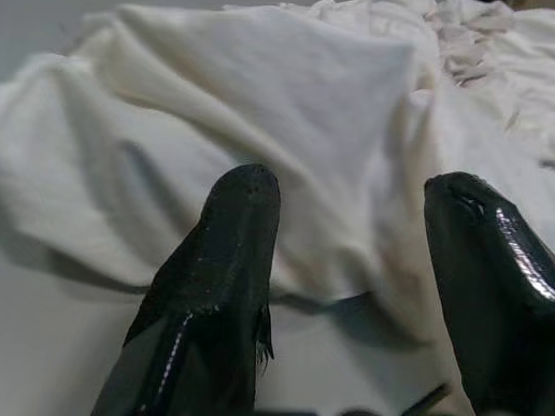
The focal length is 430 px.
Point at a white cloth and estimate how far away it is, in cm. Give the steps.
Location: (104, 146)
Edges: (276, 8), (297, 293)
Size in the image = √((297 - 276)² + (293 - 8)²) = 286 px
Physical size ≈ 10.0 cm
Depth = focal length · physical size / size in the image = 430 · 10.0 / 286 = 15.0 cm
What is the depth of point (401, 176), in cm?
16.1
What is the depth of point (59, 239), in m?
0.15
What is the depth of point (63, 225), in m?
0.15
